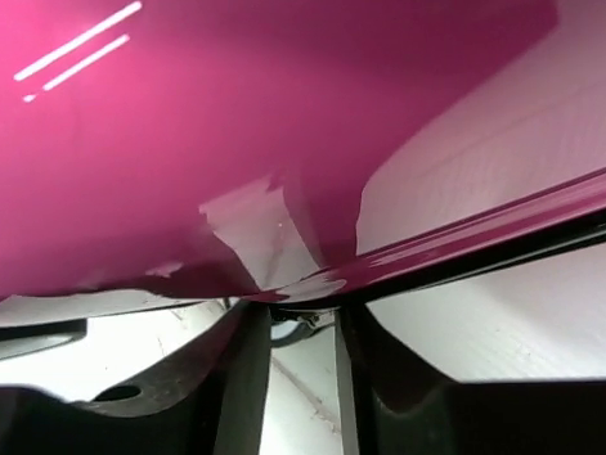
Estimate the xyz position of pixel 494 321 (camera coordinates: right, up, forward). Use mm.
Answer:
(82, -41, 215)

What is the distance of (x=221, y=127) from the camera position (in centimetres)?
6.5

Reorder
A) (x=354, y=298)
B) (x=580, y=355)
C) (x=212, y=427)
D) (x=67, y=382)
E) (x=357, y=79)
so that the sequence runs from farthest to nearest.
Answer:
1. (x=67, y=382)
2. (x=580, y=355)
3. (x=354, y=298)
4. (x=212, y=427)
5. (x=357, y=79)

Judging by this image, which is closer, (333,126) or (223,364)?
(333,126)

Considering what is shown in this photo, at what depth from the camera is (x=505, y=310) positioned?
8.37 inches

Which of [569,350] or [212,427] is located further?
[569,350]

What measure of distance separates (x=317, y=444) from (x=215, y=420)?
0.666 ft

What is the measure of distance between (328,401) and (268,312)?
5.92 inches

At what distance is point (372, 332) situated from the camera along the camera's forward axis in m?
0.100

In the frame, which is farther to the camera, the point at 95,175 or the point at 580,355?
the point at 580,355

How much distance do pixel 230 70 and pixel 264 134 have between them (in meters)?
0.011

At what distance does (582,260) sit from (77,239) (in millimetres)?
184

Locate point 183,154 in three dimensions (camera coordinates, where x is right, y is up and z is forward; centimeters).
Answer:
(-1.6, 1.0, 6.9)

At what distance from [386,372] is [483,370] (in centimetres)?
15.8

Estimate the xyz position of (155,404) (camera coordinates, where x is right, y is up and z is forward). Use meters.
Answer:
(-0.018, -0.022, 0.063)

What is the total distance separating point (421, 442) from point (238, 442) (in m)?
0.067

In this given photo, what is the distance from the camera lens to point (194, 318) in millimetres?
321

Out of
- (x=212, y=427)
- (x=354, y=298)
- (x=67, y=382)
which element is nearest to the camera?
(x=212, y=427)

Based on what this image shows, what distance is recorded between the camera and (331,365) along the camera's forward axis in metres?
0.265

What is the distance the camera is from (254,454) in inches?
4.96

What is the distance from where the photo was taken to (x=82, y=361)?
39.7 cm

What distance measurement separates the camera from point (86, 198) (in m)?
0.075

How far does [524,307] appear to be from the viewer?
0.208 m
